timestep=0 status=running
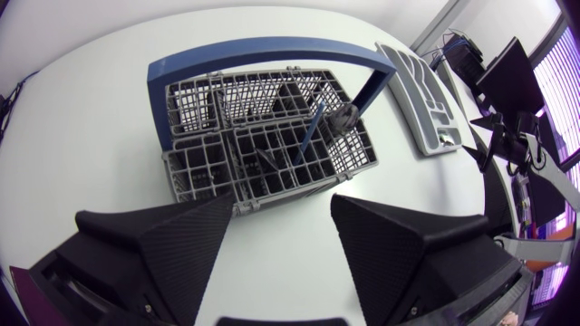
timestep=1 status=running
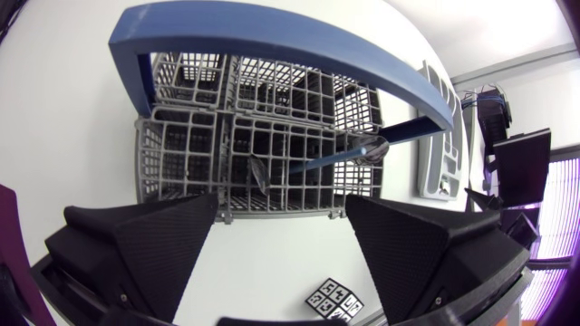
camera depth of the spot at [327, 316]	21.7 cm
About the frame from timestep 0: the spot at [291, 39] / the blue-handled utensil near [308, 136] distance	8.6 cm
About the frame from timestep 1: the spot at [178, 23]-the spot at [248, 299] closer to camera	the spot at [178, 23]
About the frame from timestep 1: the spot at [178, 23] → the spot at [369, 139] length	16.8 cm
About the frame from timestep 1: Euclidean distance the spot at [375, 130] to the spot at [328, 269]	24.0 cm
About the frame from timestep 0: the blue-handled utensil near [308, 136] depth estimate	17.8 cm
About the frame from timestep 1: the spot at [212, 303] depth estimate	21.7 cm
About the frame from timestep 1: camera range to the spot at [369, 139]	17.1 cm
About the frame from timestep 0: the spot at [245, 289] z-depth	22.6 cm
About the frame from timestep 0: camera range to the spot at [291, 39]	11.7 cm
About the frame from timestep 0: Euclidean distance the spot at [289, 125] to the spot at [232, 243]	17.4 cm
